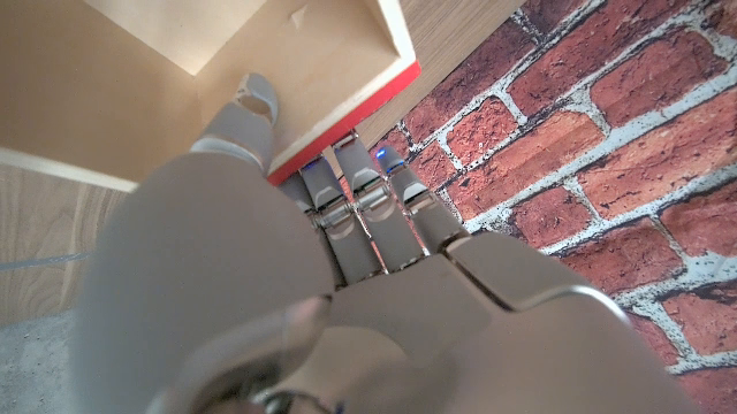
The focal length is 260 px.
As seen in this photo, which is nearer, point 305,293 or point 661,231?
point 305,293

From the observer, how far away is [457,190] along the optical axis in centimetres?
40.2

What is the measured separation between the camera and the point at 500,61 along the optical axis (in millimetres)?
353

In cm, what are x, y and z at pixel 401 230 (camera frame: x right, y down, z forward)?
(1.7, 0.7, 11.5)

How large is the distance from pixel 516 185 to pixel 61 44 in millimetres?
420

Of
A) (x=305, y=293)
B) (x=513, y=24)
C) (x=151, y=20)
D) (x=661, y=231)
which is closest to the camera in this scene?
(x=305, y=293)

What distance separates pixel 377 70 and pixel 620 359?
0.105 m

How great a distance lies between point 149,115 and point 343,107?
9.5 centimetres

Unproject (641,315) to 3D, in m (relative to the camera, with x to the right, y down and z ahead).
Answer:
(0.316, 0.107, 0.293)

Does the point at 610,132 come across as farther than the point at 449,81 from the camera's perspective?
No

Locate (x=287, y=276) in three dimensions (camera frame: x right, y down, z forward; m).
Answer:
(-0.015, 0.011, 0.051)

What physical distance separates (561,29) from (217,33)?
38.0 centimetres

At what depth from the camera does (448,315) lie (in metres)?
0.060

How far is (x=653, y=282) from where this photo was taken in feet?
0.935

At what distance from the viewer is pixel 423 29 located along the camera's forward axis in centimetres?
28.5

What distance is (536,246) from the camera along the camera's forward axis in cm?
35.1

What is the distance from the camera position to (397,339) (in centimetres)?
5.7

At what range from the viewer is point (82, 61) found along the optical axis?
0.107m

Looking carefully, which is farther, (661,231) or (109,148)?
(661,231)

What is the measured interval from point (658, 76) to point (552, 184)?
0.436 ft

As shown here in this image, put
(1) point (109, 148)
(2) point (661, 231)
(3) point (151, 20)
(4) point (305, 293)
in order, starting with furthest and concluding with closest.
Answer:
(2) point (661, 231)
(3) point (151, 20)
(1) point (109, 148)
(4) point (305, 293)

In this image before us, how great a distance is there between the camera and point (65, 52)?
4.05 inches
